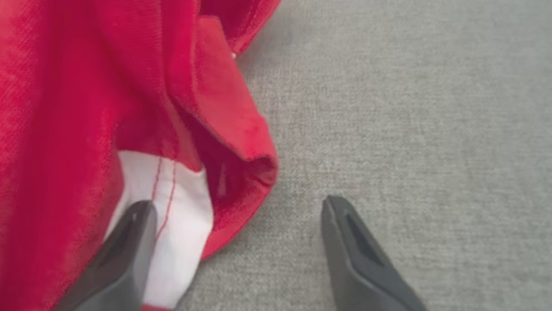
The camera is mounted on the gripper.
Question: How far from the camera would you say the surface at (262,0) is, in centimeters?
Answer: It's 14.0 cm away.

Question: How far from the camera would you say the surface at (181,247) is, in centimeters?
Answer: It's 10.3 cm away.

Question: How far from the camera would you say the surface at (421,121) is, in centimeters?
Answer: It's 13.2 cm away.

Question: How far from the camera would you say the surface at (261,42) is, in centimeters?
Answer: It's 16.2 cm away.

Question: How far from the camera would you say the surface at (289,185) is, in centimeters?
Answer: It's 11.9 cm away.

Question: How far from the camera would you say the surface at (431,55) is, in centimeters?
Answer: It's 15.2 cm away.

